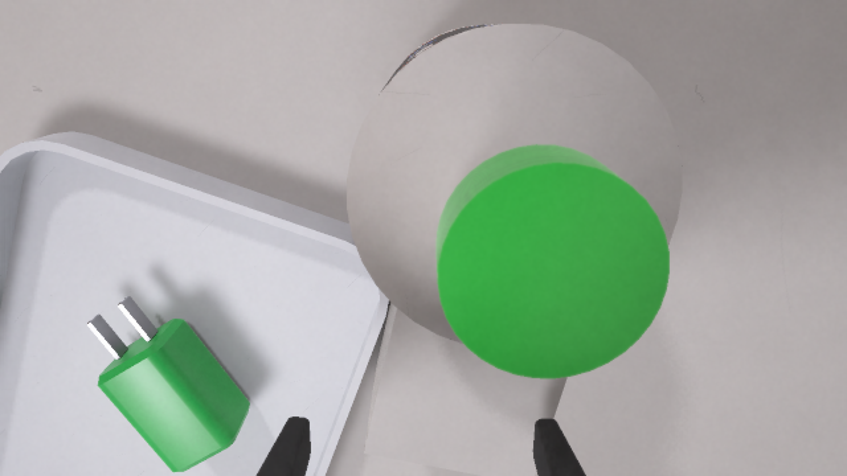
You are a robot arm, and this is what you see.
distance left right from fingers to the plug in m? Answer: left: 0.079
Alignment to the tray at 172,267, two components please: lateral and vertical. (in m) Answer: left: 0.085 / up: 0.026
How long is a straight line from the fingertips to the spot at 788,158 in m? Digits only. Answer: 0.147
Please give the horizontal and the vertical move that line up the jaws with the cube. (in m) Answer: right: 0.009 / up: 0.004
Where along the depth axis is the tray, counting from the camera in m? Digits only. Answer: 0.217
